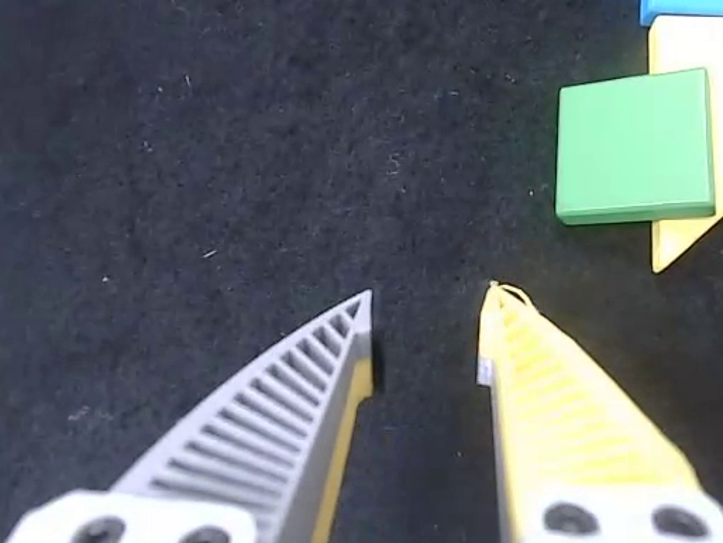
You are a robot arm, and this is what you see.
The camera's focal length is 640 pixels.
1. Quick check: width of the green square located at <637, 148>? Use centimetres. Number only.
3.4
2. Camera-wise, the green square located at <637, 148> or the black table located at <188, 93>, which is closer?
green square
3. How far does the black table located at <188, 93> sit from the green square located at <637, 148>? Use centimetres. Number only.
11.9
